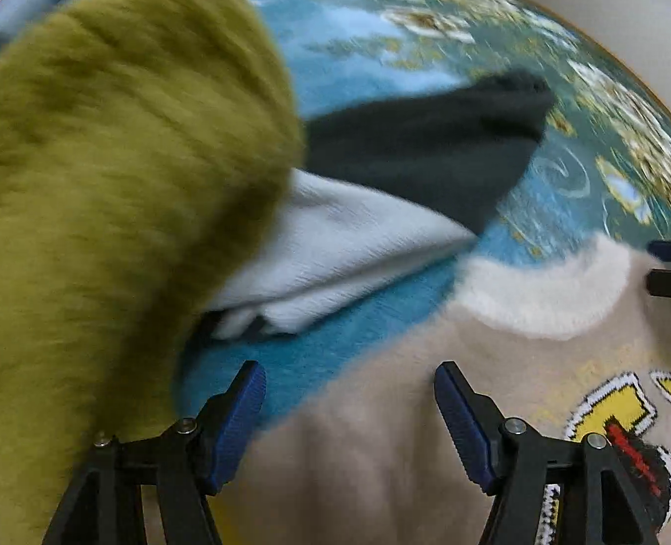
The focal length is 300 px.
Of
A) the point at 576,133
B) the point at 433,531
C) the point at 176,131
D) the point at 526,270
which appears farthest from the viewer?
the point at 576,133

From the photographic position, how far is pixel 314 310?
13.7 centimetres

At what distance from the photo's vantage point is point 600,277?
0.440 feet

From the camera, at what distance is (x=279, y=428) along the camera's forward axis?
0.414 ft

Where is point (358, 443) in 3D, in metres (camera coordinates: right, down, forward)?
(0.010, 0.075, 0.118)

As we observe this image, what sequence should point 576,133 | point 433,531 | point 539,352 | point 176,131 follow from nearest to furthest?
point 176,131, point 433,531, point 539,352, point 576,133

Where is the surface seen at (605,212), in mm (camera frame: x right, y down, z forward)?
(221, -54, 174)

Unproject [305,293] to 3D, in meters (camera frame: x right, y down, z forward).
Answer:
(-0.013, 0.010, 0.135)

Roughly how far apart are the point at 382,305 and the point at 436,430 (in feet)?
0.22

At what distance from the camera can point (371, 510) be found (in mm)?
105

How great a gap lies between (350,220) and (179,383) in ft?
0.39

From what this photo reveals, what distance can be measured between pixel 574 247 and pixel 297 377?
0.642 ft

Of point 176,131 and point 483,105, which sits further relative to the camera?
point 483,105

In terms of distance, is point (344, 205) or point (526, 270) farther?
point (526, 270)

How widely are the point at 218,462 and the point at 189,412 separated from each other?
0.09 metres

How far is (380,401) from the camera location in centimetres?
12.5

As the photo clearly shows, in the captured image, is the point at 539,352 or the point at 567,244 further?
the point at 567,244

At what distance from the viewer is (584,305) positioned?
129mm

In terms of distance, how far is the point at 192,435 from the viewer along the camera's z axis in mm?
68

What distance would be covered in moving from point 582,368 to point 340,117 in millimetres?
180

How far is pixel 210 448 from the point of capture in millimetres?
65

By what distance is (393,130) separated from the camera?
0.437 feet

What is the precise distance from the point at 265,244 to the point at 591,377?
0.18 meters
